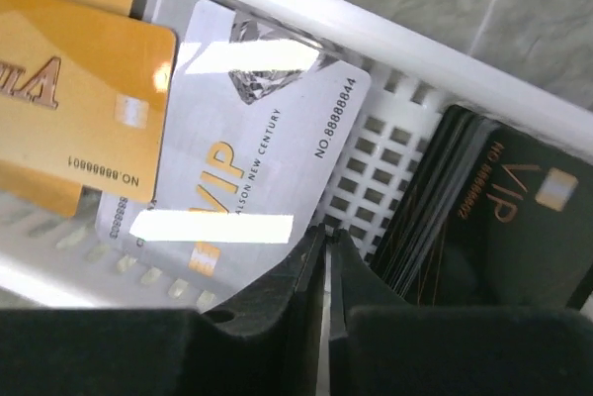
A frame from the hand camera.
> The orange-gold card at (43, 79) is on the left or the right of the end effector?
Left
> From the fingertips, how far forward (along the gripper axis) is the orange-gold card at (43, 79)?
About 2.6 centimeters
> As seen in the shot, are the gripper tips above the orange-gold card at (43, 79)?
No
